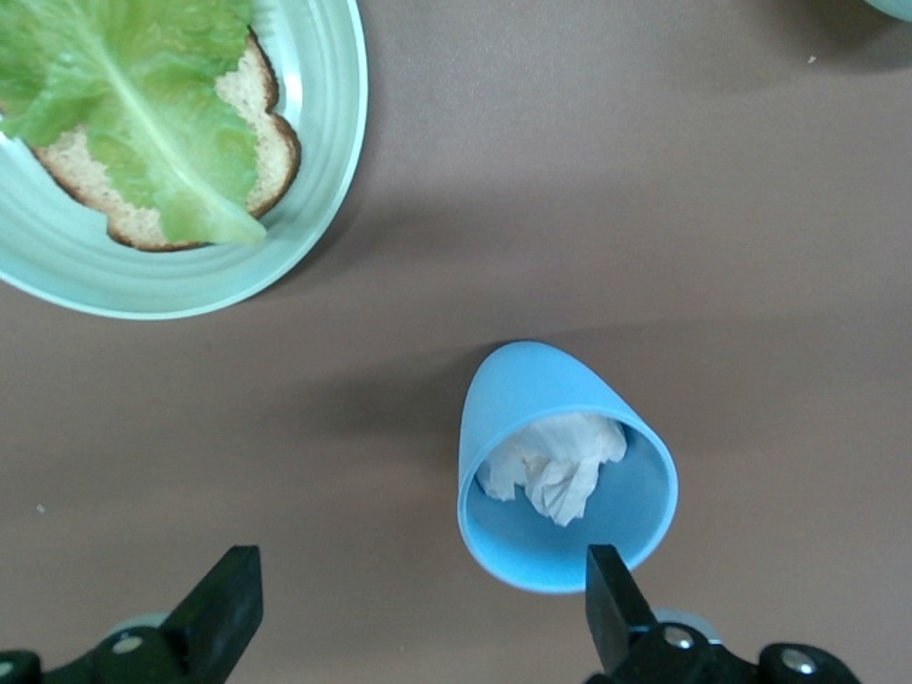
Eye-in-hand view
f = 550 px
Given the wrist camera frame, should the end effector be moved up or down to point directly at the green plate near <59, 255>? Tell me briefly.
Looks like up.
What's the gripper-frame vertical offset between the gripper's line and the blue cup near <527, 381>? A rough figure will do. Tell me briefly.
4cm up in the tool frame.
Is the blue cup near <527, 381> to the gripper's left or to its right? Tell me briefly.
Easy: right.
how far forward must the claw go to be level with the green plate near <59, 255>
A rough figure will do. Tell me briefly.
Around 9cm forward.
